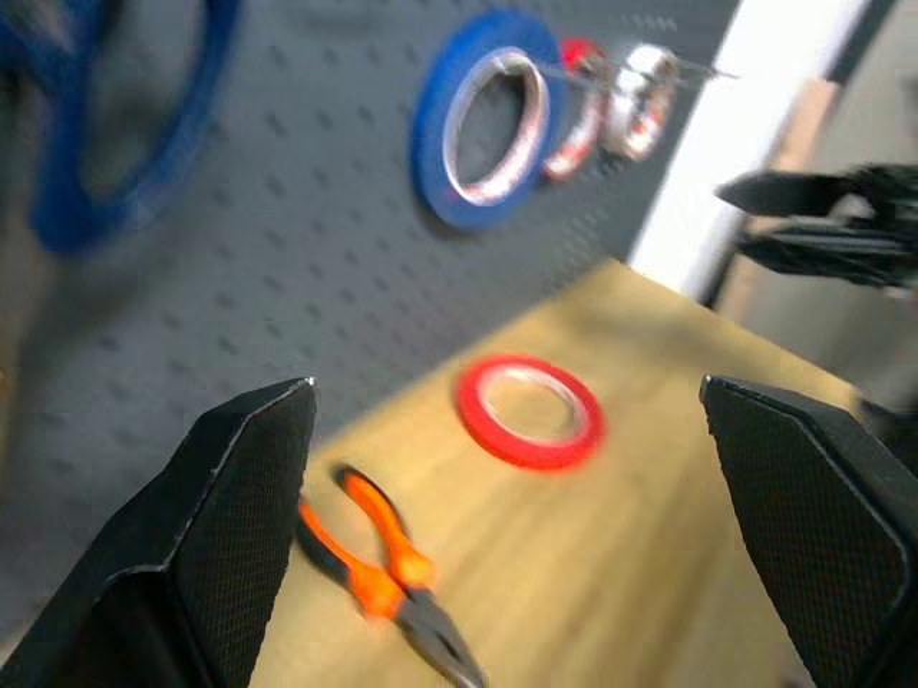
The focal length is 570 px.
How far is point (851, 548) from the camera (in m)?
0.065
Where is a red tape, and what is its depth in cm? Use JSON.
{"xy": [527, 410], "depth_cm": 42.5}
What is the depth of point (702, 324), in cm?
59.4
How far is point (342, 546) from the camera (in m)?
0.307
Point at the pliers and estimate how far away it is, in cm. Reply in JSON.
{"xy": [383, 576], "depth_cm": 28.8}
